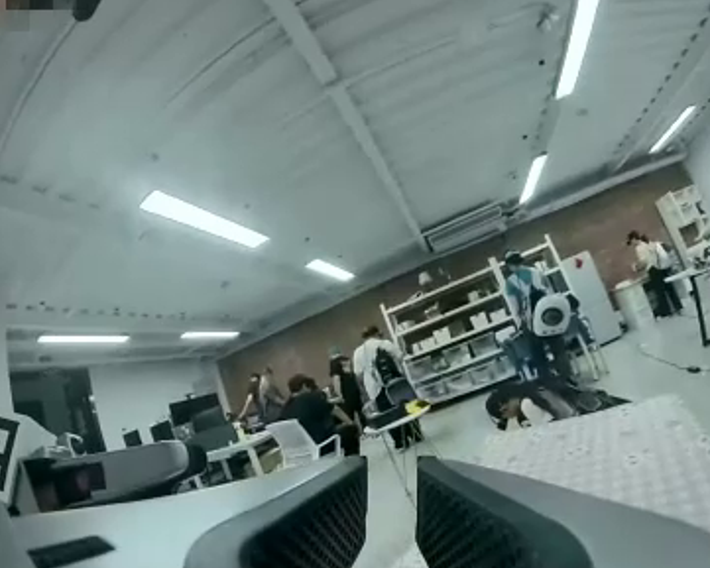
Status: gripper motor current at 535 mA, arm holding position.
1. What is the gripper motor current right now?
535 mA
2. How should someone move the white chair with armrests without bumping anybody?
Lift it by both armrests and move it slowly, since someone is right beside it.
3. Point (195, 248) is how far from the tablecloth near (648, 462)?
12.0 ft.
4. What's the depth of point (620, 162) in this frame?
11.9 ft.
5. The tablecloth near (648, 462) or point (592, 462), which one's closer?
The tablecloth near (648, 462).
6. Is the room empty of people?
No, several people are standing or sitting around the room.
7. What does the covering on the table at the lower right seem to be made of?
It looks like fabric or thin plastic sheeting.
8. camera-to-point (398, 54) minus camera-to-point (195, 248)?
-4.3 ft.
